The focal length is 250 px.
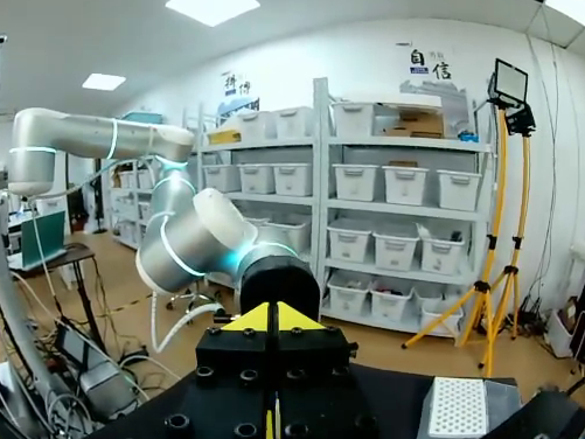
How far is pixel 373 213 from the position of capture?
6.108ft

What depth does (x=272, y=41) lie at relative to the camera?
6.954ft

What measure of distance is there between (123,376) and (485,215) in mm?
2110

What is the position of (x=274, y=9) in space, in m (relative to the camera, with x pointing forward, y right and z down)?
(1.605, -0.114, -1.867)

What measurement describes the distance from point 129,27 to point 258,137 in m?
1.867

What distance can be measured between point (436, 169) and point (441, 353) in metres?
1.343

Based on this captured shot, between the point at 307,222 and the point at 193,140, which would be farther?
the point at 307,222

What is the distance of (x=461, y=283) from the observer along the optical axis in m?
1.298

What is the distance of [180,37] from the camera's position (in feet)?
6.304

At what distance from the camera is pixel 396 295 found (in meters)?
1.515

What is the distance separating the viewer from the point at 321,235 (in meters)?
1.695

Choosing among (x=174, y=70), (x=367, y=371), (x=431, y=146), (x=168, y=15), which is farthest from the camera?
(x=174, y=70)

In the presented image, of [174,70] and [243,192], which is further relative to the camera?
[174,70]

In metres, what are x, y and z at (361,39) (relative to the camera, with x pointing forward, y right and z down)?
(1.735, 0.660, -1.623)

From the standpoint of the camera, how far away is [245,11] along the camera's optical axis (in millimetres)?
1545

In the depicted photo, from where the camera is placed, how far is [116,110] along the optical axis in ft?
12.591

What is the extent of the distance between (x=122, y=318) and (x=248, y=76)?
2681mm

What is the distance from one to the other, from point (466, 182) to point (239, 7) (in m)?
2.172

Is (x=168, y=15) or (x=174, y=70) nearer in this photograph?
(x=168, y=15)

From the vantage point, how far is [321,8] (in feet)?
5.135

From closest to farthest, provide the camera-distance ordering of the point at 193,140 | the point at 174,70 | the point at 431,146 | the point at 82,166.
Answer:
the point at 193,140 < the point at 431,146 < the point at 174,70 < the point at 82,166

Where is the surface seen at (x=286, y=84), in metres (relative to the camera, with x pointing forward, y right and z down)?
(2.153, -0.039, -1.314)

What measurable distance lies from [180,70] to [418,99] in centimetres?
308.9
